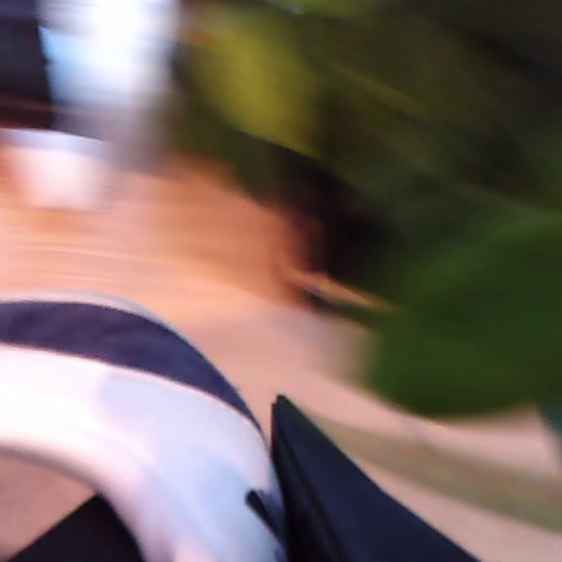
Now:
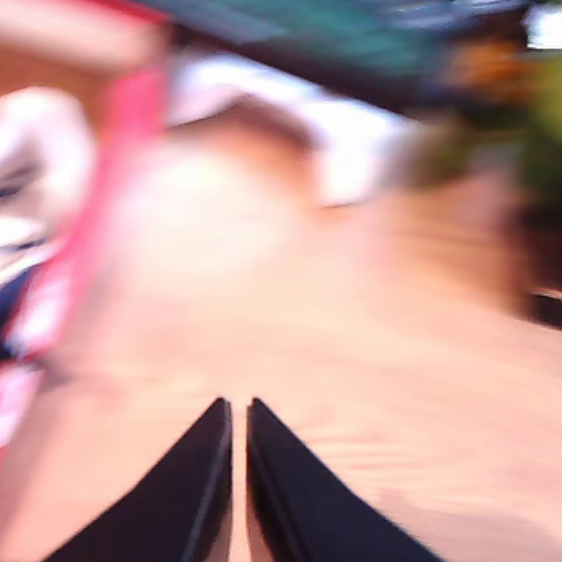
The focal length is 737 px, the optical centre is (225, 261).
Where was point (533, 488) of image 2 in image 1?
hidden
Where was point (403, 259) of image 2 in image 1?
[162, 256]
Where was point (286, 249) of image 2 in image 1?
[17, 275]
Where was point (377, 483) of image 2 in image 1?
hidden
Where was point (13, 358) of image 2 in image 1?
out of view
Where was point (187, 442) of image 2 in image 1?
on the gripper
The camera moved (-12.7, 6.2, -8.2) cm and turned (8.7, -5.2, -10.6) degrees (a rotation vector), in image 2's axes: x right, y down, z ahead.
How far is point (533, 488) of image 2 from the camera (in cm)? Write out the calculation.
Match in image 1: hidden, so can't triangulate
Depth: about 43.8 cm
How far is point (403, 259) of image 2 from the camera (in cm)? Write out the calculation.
Match in image 1: (162, 256)
Lens distortion: small
With the camera's turn undone = (162, 256) rotated by (-8.7, 5.2, 10.6) degrees = (220, 362)
Disparity in x = 220 - 403 = -183 px
Pixels from centre = 220 - 225 = -5 px
Depth = (focal length * move right - pixels from centre * move ahead) / disparity = (737 * (-12.7) - (-5) * (-8.2)) / (-183) = (-9359.9 - 41) / (-183) = -9400.9 / (-183) = 51.4 cm
